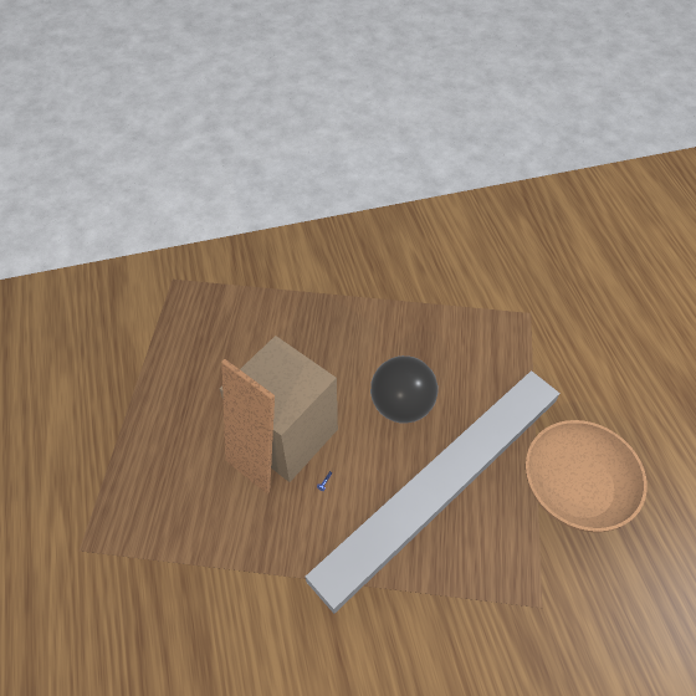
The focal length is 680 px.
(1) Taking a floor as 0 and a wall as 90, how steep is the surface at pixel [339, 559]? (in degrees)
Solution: approximately 0 degrees
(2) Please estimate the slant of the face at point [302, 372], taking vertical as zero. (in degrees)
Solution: approximately 90 degrees
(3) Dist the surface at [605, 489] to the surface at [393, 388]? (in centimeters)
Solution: approximately 18.9 cm
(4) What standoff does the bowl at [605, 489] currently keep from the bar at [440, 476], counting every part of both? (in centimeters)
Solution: approximately 1.6 cm
